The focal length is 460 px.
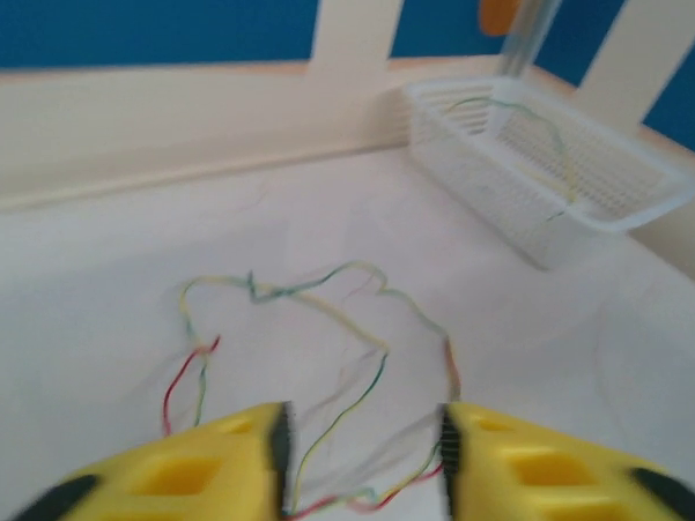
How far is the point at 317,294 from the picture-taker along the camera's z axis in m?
0.451

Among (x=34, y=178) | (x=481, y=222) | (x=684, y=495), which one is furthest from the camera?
(x=481, y=222)

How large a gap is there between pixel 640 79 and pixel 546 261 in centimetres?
32.9

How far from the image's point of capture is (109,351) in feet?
1.192

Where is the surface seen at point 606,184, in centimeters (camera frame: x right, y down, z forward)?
(37.9, -11.2, 65.2)

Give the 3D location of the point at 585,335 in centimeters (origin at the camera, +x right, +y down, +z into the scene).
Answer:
(25.5, 8.1, 48.0)

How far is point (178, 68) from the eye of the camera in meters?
0.482

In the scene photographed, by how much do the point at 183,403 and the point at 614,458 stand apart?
0.331 m

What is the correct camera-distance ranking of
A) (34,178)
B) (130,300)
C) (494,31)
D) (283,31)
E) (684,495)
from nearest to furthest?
1. (684,495)
2. (130,300)
3. (34,178)
4. (283,31)
5. (494,31)

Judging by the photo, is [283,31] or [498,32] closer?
[283,31]

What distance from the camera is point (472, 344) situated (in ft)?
1.449

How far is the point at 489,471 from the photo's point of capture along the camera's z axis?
0.064 meters

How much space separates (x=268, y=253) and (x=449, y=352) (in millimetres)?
209

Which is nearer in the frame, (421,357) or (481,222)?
(421,357)

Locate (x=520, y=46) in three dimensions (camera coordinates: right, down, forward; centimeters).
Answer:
(28.8, -35.5, 74.0)

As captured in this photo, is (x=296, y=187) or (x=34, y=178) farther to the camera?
(x=296, y=187)

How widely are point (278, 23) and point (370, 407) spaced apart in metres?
0.422

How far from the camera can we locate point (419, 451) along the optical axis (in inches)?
13.85

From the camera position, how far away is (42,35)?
1.311ft

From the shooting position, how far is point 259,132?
1.943 feet

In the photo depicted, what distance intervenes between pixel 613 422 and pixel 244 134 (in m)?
0.514

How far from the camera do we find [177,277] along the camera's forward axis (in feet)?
1.419

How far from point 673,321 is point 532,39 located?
1.593ft
